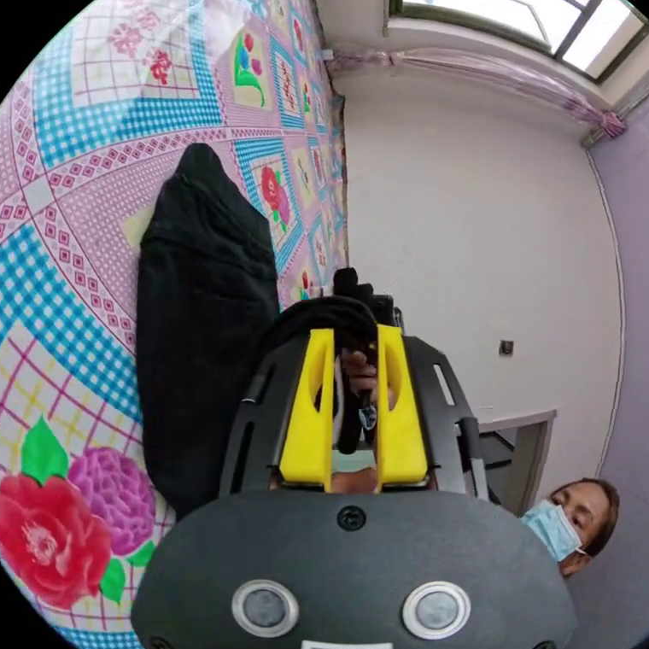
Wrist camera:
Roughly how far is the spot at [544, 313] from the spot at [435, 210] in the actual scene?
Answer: That's roughly 34 inches.
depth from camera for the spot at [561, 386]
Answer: Estimated at 37 inches.
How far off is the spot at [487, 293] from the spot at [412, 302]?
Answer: About 16 inches, straight-line.
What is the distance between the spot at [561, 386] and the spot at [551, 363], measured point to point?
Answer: My estimate is 7 inches.
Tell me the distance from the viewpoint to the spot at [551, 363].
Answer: Maybe 38 inches.
